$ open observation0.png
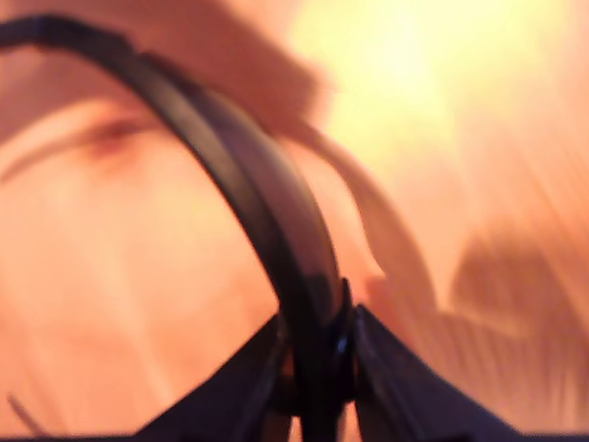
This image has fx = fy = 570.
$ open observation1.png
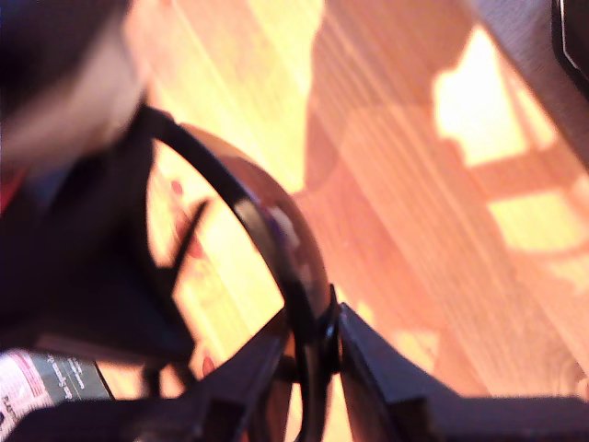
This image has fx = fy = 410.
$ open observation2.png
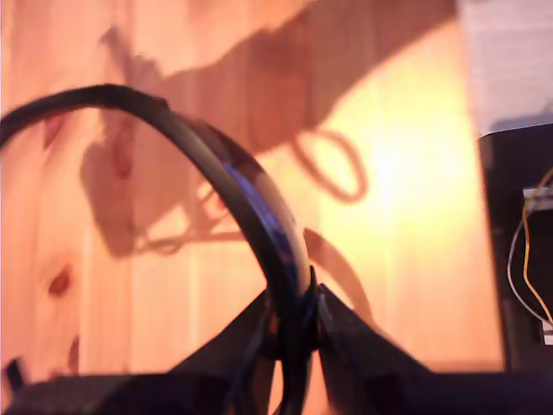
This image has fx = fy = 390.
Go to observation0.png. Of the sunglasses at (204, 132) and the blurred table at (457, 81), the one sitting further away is the blurred table.
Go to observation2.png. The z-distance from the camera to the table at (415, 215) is 212 millimetres.
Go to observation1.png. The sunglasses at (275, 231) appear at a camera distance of 93 millimetres.
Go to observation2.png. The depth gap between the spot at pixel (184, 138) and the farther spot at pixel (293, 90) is 153 millimetres.
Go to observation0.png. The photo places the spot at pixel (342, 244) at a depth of 170 millimetres.
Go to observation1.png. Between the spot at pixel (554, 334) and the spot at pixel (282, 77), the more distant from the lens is the spot at pixel (282, 77).
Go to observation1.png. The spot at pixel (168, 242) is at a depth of 339 millimetres.
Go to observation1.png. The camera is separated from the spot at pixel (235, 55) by 254 millimetres.
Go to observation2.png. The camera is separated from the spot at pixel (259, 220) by 92 millimetres.
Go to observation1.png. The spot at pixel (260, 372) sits 90 millimetres from the camera.
